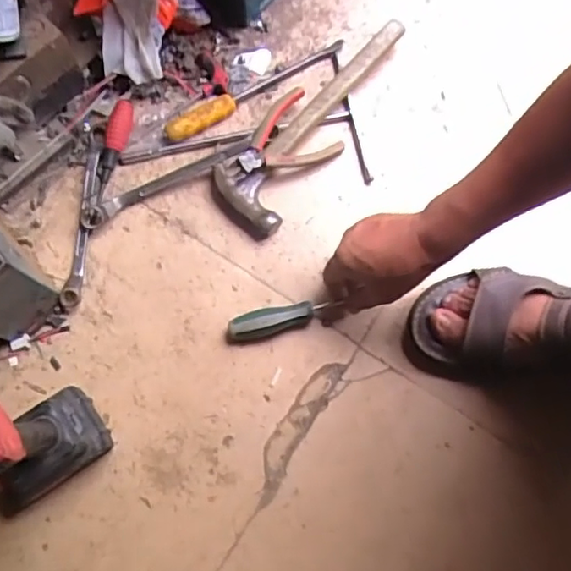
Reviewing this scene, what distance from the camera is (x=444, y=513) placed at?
2.091 ft

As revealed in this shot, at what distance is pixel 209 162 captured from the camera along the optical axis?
27.75 inches

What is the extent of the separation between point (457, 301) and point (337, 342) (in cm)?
13.8

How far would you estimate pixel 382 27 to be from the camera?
75.6cm

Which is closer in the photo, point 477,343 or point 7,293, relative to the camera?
point 7,293

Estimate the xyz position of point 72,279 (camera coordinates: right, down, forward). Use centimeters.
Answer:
(-24.5, -0.7, 67.1)

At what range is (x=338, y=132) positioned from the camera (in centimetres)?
73.9

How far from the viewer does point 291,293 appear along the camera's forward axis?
68.8 centimetres

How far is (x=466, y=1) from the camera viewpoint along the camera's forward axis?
816mm

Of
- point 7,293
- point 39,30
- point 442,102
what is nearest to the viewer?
point 7,293

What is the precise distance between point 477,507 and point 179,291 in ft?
1.307

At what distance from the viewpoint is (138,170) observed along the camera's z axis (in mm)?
722

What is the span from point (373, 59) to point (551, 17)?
0.281 metres

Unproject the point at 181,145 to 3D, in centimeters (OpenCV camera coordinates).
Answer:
(-12.9, -17.3, 72.3)

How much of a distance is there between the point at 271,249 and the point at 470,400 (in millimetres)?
280

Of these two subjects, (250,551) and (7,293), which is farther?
(250,551)

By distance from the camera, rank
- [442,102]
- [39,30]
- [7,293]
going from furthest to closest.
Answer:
1. [442,102]
2. [39,30]
3. [7,293]

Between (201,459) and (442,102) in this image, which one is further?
(442,102)

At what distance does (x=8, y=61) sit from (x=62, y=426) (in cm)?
38.7

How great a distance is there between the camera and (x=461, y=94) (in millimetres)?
780

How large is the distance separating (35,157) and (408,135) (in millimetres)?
460

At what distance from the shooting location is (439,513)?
63.9 cm

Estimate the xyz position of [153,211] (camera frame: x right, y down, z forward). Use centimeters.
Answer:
(-16.0, -8.9, 70.8)
